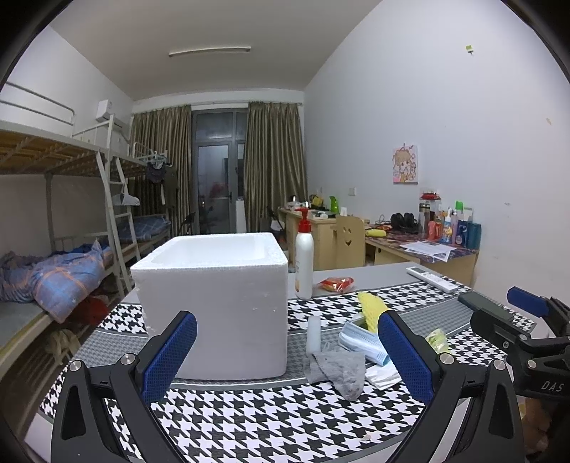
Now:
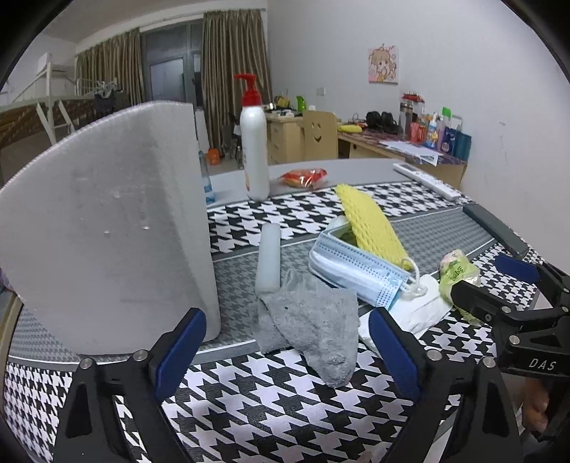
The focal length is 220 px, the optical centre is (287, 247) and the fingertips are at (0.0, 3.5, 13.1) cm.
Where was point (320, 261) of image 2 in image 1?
[345, 338]
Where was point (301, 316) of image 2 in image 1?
[334, 363]
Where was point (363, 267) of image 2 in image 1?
[370, 341]
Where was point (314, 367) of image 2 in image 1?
[339, 390]
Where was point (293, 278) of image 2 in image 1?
[329, 347]
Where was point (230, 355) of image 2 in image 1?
[290, 384]
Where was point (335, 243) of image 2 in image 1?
[355, 328]
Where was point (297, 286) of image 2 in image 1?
[331, 351]
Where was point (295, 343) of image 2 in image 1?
[330, 376]
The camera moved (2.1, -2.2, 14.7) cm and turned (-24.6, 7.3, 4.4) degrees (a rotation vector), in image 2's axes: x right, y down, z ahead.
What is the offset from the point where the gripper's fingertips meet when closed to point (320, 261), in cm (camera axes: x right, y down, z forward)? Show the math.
Match in image 1: (345, 338)
Lens distortion: too large to triangulate
Depth by eye ≈ 19.4 cm
Right of the camera = (x − centre x) × depth ÷ focal length = (320 − 287) × 19.4 ÷ 220 = 2.9 cm
Down from the camera = (y − centre y) × depth ÷ focal length = (261 − 247) × 19.4 ÷ 220 = 1.2 cm
From the fingertips = (right, down, depth) − fingertips = (2.9, 1.2, 19.4) − (0.0, 3.5, 13.1) = (2.9, -2.3, 6.3) cm
Between the fingers? no
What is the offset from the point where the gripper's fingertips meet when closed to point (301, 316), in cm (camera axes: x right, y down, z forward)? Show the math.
Match in image 1: (334, 363)
Lens distortion: too large to triangulate
Depth by eye ≈ 14.5 cm
Right of the camera ≈ 0.9 cm
Down from the camera ≈ 4.7 cm
From the fingertips = (right, down, depth) − fingertips = (0.9, 4.7, 14.5) − (0.0, 3.5, 13.1) = (0.9, 1.2, 1.4) cm
Between the fingers? maybe
